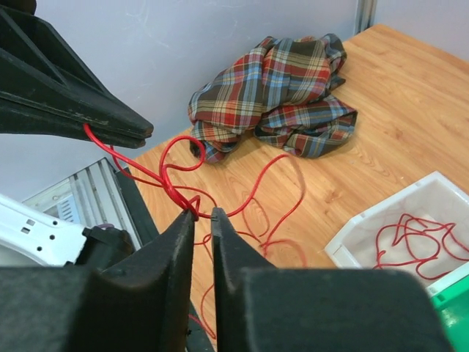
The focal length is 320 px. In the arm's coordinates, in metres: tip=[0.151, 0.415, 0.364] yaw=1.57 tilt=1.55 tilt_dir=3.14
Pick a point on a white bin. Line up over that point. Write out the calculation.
White bin: at (432, 199)
Going straight down, the gripper lands: below the picture
Gap right in the picture ≈ 0.249 m
Gap up in the picture ≈ 0.170 m
Picture right, in the arm's axes = (cos(yaw), sin(yaw)) = (cos(1.57), sin(1.57)) = (0.001, 1.000)
Picture up, in the arm's axes = (-sin(yaw), cos(yaw)) = (-1.000, 0.001)
Move = gap right × picture right + gap up × picture up = 0.249 × (0.001, 1.000) + 0.170 × (-1.000, 0.001) = (-0.170, 0.249) m
New position = tip + move = (0.151, 0.415) + (-0.170, 0.249) = (-0.019, 0.664) m
Distance to move = √((-0.170)² + 0.249²) = 0.301 m
Already lined up (within 0.02 m)? 0.301 ≥ 0.02, so no
